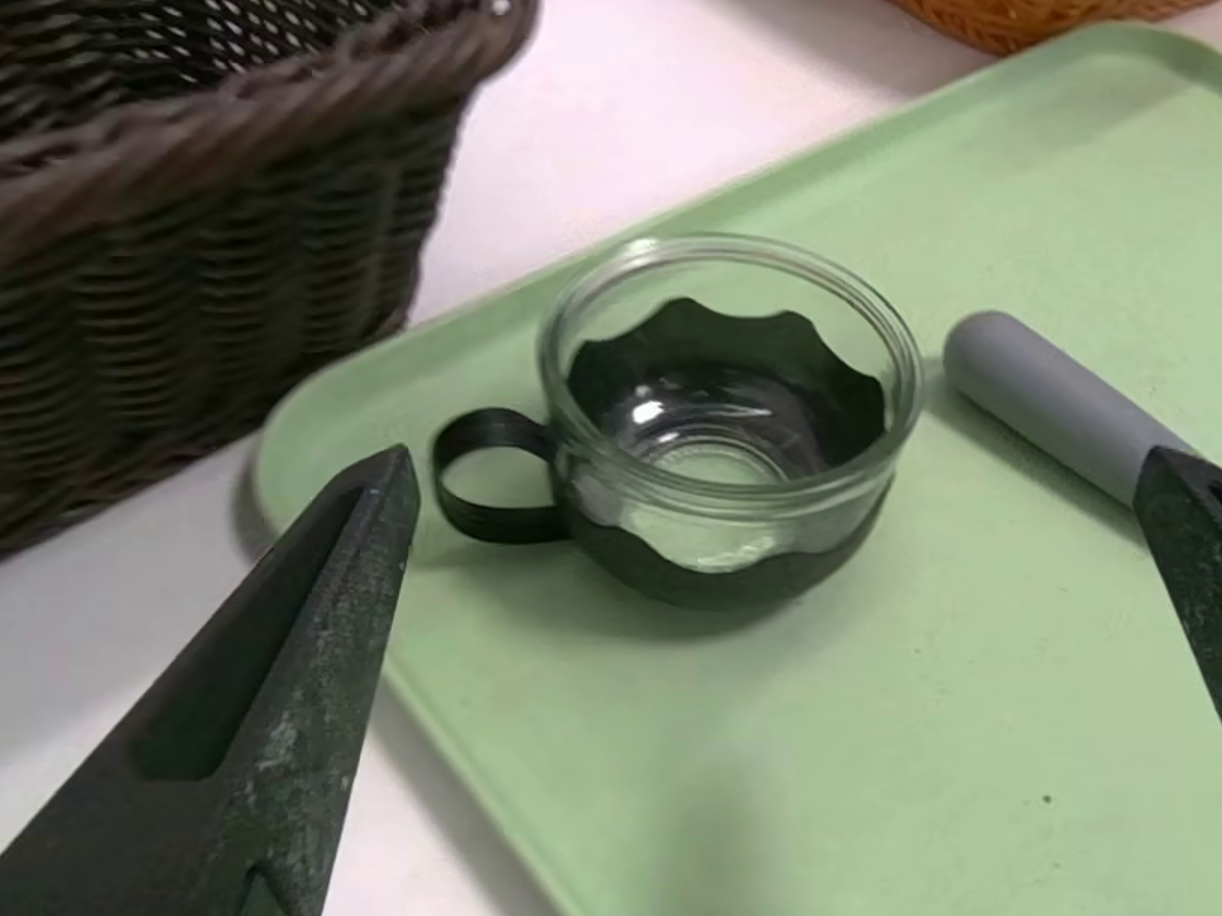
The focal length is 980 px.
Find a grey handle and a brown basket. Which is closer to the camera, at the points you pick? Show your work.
Grey handle: at (1016, 375), depth ≈ 24.0 cm
Brown basket: at (91, 164), depth ≈ 14.3 cm
Depths: 14.3 < 24.0
Closer: brown basket
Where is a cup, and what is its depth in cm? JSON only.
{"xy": [728, 356], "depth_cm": 22.7}
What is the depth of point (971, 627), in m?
0.219
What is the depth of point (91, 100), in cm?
29.6
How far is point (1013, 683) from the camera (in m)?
0.211
